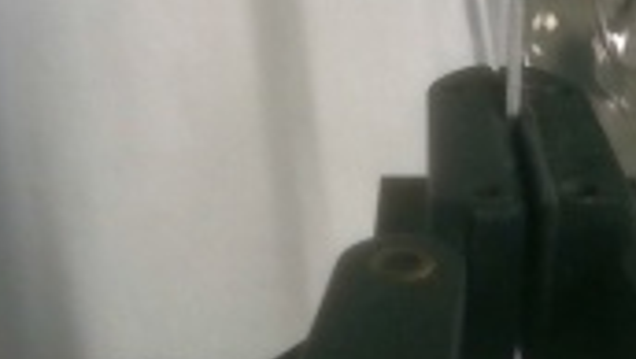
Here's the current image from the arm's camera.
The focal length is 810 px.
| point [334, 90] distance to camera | 182 millimeters |
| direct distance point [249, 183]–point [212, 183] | 9 millimeters |
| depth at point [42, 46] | 129 millimeters |
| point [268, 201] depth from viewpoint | 163 millimeters |
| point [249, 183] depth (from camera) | 159 millimeters |
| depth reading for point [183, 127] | 149 millimeters |
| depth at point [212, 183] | 152 millimeters |
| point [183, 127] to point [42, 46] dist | 29 millimeters |
